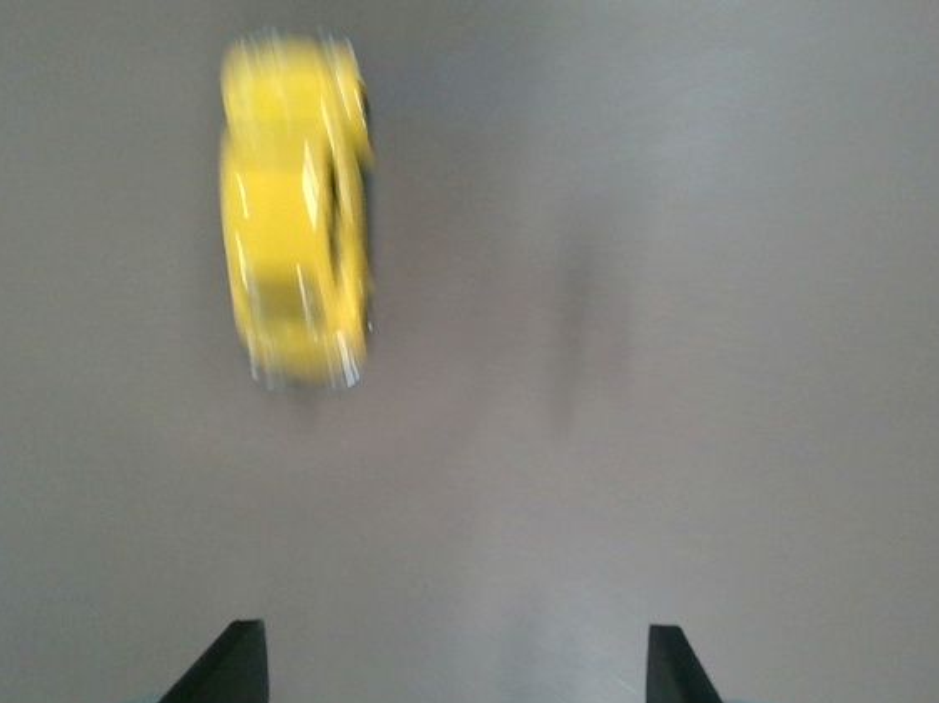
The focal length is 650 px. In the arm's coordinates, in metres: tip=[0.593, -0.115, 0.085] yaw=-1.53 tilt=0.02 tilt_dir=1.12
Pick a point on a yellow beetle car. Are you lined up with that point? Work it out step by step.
Yellow beetle car: at (294, 151)
Going straight down, the gripper lands at: (479, 536)
Error right in the image ≈ -0.052 m
Error up in the image ≈ 0.132 m
Image right, in the arm's axes = (cos(yaw), sin(yaw)) = (cos(-1.53), sin(-1.53)) = (0.041, -0.999)
Image up, in the arm's axes = (-sin(yaw), cos(yaw)) = (0.999, 0.041)
Move = error right · image right + error up · image up = -0.052 · (0.041, -0.999) + 0.132 · (0.999, 0.041) = (0.130, 0.057) m
Goal = tip + move = (0.593, -0.115) + (0.130, 0.057) = (0.723, -0.058) m
Length of the move = √(0.130² + 0.057²) = 0.142 m
Lined up (within 0.02 m)? 0.142 ≥ 0.02, so no
